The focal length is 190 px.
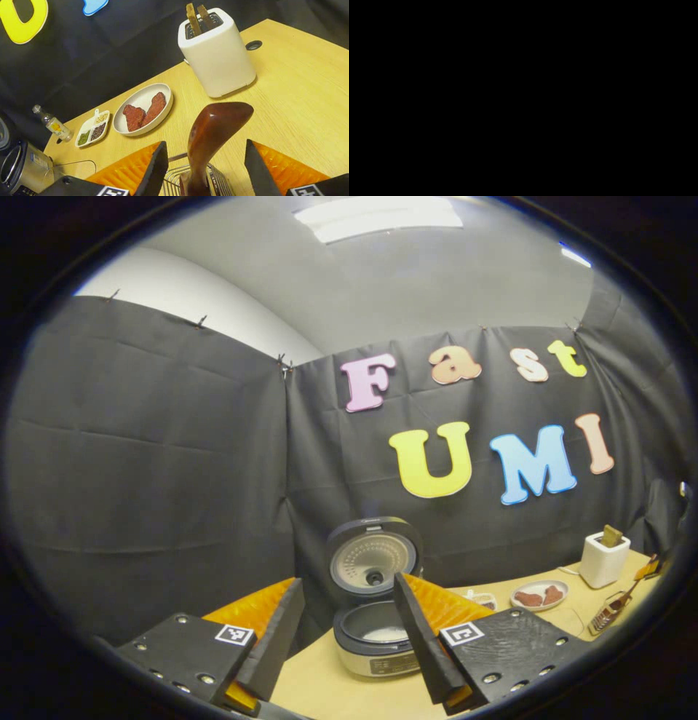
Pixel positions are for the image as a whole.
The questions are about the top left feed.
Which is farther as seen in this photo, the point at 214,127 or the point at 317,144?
the point at 317,144

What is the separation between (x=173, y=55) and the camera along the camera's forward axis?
69.5 centimetres

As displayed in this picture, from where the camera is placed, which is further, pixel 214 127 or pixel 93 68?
pixel 93 68

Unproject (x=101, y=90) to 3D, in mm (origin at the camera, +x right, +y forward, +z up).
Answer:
(-312, 756, 24)

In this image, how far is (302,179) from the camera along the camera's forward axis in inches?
3.12

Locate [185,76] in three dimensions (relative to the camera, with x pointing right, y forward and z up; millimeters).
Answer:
(33, 560, 73)

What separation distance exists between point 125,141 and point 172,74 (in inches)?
11.56

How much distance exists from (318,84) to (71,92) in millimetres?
866

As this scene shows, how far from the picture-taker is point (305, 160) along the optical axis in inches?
7.57

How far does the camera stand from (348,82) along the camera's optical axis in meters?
0.217

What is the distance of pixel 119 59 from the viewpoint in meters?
0.686

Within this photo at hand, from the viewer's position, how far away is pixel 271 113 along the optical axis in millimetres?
288

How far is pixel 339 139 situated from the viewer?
0.575 ft

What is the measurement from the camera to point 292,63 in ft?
1.102

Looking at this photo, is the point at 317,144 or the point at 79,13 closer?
the point at 317,144

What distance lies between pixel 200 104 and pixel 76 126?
1.867 feet

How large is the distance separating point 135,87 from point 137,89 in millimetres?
21
